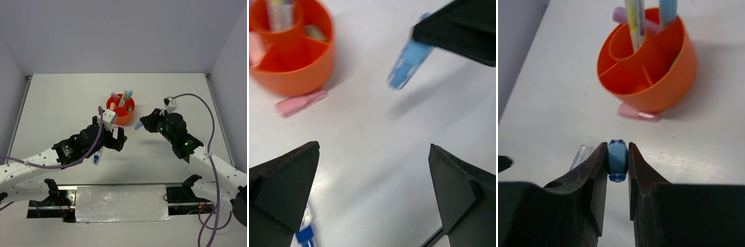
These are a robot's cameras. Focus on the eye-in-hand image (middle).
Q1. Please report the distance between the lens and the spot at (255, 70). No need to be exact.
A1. Approx. 0.26 m.

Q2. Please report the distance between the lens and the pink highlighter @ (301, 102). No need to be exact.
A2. Approx. 0.34 m.

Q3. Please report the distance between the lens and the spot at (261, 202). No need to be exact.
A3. Approx. 0.08 m.

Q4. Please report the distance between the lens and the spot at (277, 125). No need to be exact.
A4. Approx. 0.34 m.

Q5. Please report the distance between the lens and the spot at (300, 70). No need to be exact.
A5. Approx. 0.27 m.

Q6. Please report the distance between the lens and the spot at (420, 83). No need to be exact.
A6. Approx. 0.40 m.

